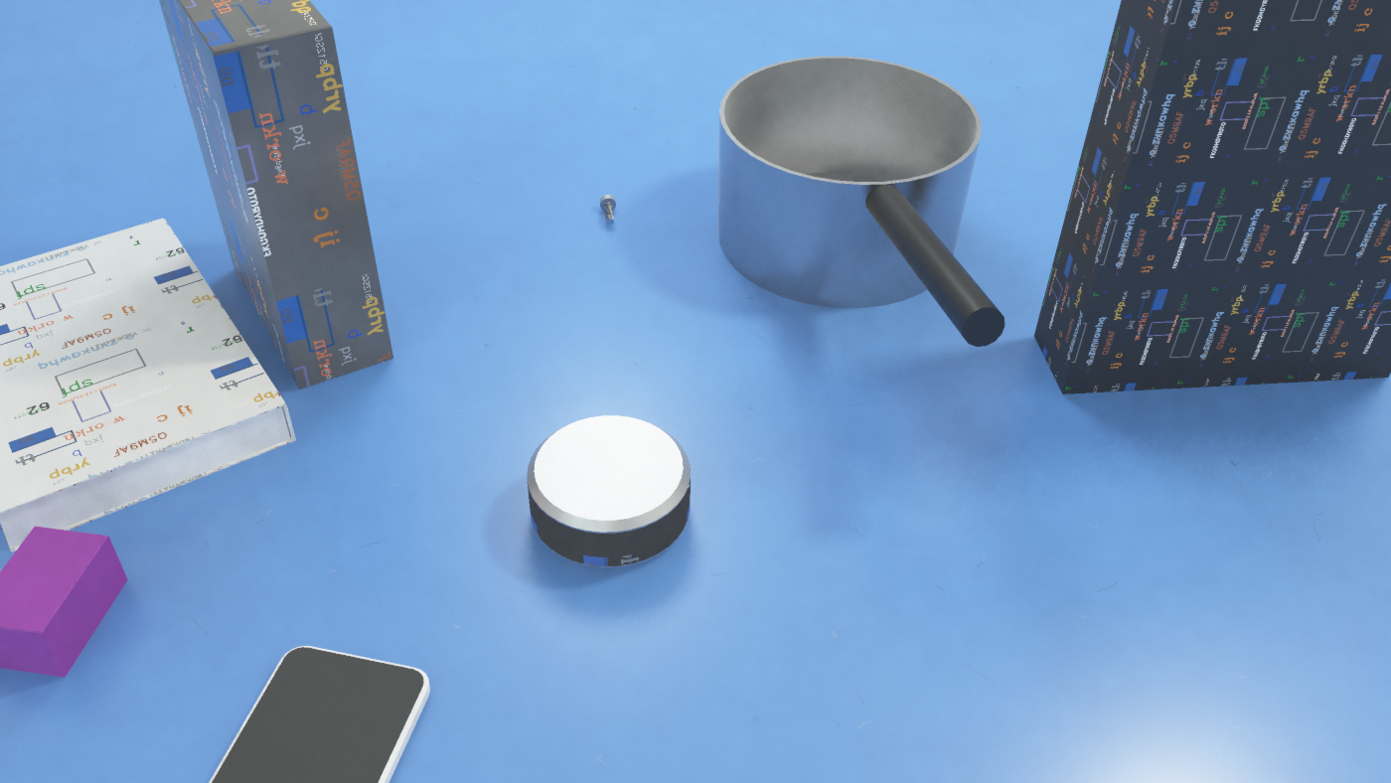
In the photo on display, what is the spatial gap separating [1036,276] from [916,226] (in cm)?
18.5

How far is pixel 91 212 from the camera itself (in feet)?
2.832

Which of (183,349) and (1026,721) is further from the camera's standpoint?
(183,349)

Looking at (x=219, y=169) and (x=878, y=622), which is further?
(x=219, y=169)

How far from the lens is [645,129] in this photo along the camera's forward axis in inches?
38.05

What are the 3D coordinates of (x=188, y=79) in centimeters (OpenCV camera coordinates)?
(-28.9, -17.7, 69.6)

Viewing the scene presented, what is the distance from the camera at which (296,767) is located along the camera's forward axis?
20.82 inches

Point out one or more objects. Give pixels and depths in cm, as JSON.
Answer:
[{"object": "bolt", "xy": [608, 208], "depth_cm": 86.5}, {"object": "book", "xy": [120, 381], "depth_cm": 68.6}]

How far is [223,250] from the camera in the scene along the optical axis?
83.1 cm

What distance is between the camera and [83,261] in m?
0.771

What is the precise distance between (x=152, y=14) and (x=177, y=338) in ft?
1.744

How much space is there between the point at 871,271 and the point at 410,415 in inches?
11.79

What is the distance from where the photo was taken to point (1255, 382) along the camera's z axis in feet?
2.444

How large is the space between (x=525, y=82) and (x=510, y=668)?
0.591 metres

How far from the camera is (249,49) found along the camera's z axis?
1.943 feet

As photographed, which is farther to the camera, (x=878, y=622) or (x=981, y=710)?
(x=878, y=622)

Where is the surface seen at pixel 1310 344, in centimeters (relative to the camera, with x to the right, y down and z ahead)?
(36.6, -2.8, 72.8)

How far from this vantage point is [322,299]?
0.697 m
